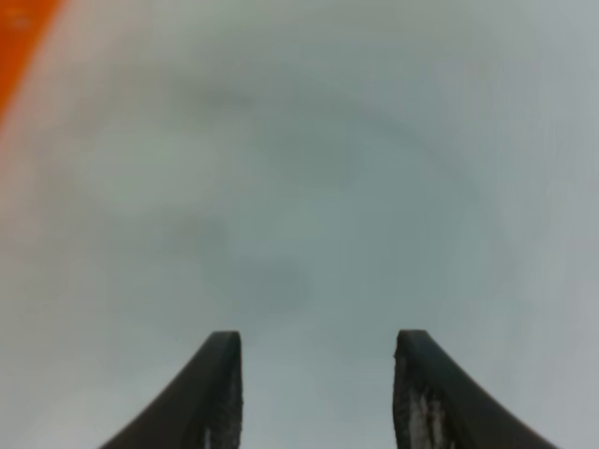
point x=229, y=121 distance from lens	27.5 cm
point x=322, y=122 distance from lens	28.0 cm
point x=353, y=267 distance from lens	27.0 cm
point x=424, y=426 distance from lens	10.3 cm
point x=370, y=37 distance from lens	28.8 cm
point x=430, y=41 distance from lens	29.1 cm
